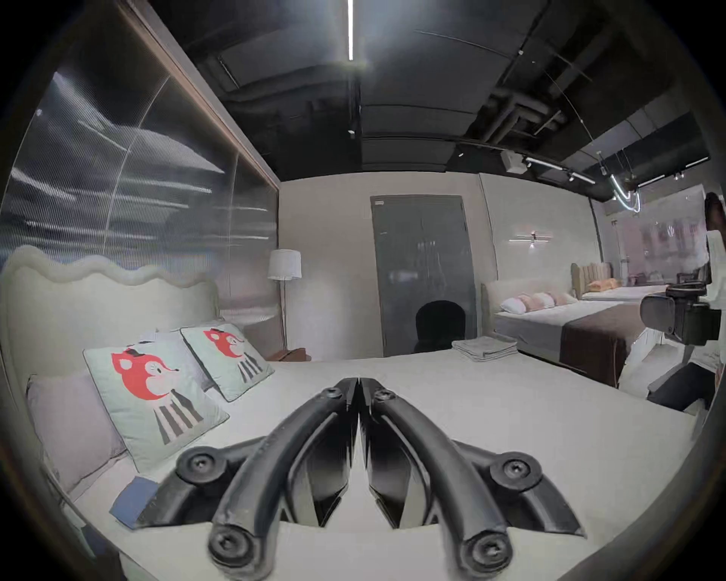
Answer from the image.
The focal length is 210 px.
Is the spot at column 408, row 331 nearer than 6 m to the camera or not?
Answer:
yes
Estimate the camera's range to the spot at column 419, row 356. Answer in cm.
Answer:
125.5 cm
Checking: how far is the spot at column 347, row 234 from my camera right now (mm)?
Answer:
2936 mm
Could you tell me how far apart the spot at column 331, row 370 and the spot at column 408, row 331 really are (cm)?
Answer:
195.3 cm
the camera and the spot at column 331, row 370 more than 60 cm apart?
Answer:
yes
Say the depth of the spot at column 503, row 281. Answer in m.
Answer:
2.742 m
